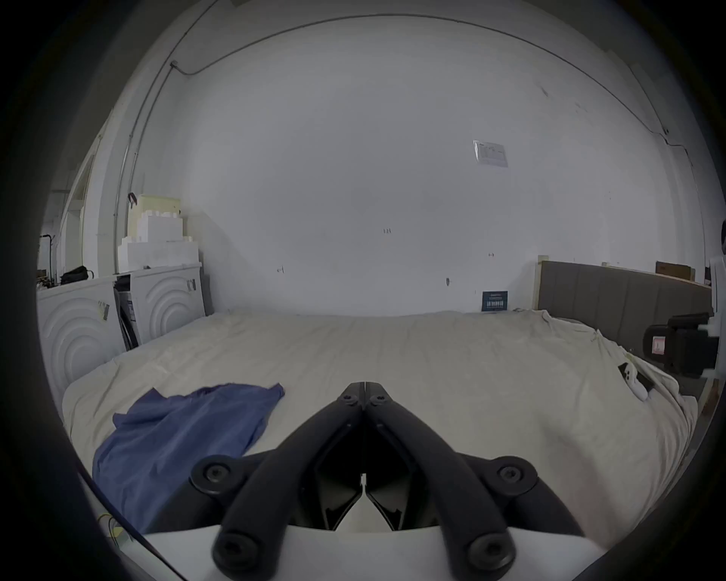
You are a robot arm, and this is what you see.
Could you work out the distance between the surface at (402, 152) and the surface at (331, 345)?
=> ~42.9 inches
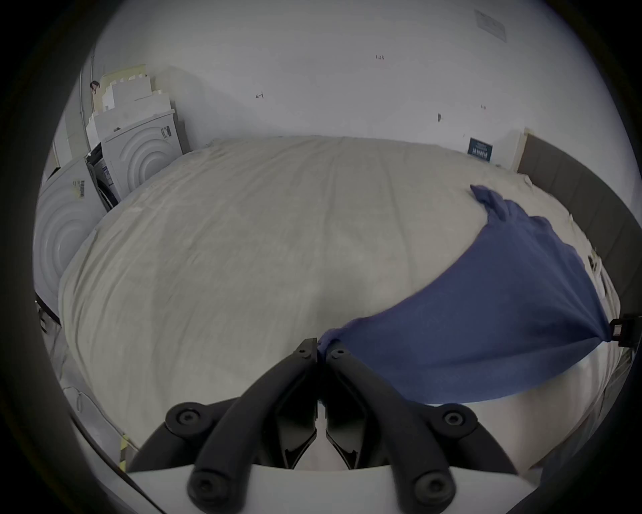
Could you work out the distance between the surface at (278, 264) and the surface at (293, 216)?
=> ~3.8 inches
